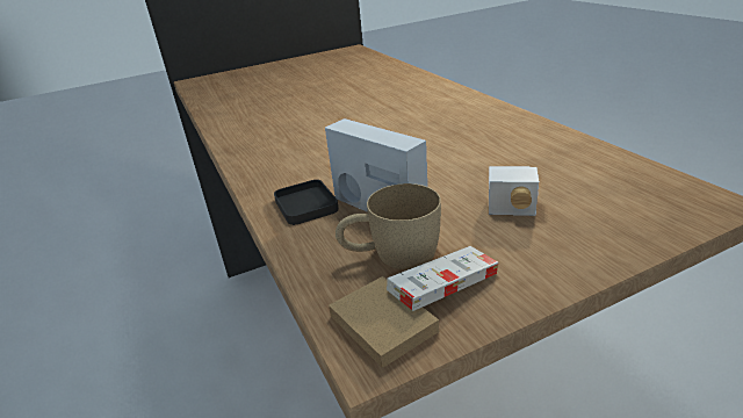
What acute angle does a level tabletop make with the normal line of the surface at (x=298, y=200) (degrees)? 90°
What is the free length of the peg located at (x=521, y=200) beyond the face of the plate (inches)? 0.6 inches
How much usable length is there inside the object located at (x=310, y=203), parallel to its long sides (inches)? 3.5 inches
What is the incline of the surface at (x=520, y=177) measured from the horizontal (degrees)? 2°
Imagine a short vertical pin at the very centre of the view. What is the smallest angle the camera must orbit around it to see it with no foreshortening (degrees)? 31°
